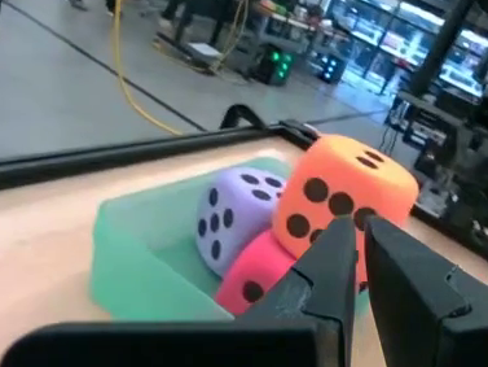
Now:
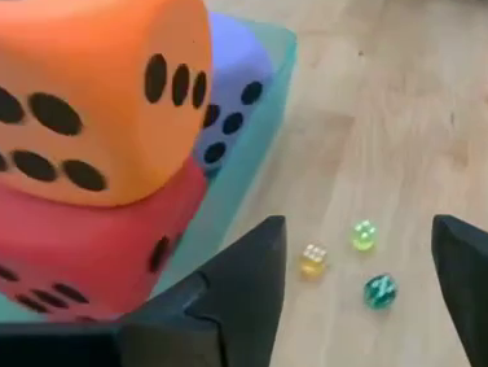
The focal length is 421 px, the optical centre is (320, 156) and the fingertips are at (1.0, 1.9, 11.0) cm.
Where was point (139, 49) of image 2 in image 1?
[406, 204]
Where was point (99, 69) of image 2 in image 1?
[397, 206]
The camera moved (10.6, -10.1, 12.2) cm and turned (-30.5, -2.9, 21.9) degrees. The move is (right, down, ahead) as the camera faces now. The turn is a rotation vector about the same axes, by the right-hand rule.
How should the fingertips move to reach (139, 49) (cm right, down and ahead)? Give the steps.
Match in image 1: (406, 204)
Lens distortion: small
Corrected for the turn = (406, 204) rotated by (30.5, 2.9, -21.9) degrees = (406, -73)
Parallax in x = 406 − 139 = 267 px
Pixels from centre = 406 − 320 = 86 px
Depth = (focal length × move right − pixels from centre × move ahead) ÷ parallax = (421 × 10.6 − 86 × 12.2) ÷ 267 = (4462.6 − 1049.2) ÷ 267 = 3413.4 ÷ 267 = 12.8 cm
Right of the camera = (x − centre x) × depth ÷ focal length = (139 − 320) × 12.8 ÷ 421 = -5.5 cm
Down from the camera = (y − centre y) × depth ÷ focal length = (49 − 156) × 12.8 ÷ 421 = -3.3 cm
Offset = (right, down, depth) − fingertips = (-5.5, -3.3, 12.8) − (1.0, 1.9, 11.0) = (-6.5, -5.2, 1.8) cm
Between the fingers? no
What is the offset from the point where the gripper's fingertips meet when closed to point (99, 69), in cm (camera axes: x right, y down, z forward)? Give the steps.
Match in image 1: (397, 206)
Lens distortion: small
Corrected for the turn = (397, 206) rotated by (30.5, 2.9, -21.9) degrees = (397, -67)
Parallax in x = 397 − 99 = 298 px
Pixels from centre = 397 − 320 = 77 px
Depth = (focal length × move right − pixels from centre × move ahead) ÷ parallax = (421 × 10.6 − 77 × 12.2) ÷ 298 = (4462.6 − 939.4) ÷ 298 = 3523.2 ÷ 298 = 11.8 cm
Right of the camera = (x − centre x) × depth ÷ focal length = (99 − 320) × 11.8 ÷ 421 = -6.2 cm
Down from the camera = (y − centre y) × depth ÷ focal length = (69 − 156) × 11.8 ÷ 421 = -2.4 cm
Offset = (right, down, depth) − fingertips = (-6.2, -2.4, 11.8) − (1.0, 1.9, 11.0) = (-7.2, -4.3, 0.8) cm
Between the fingers? no
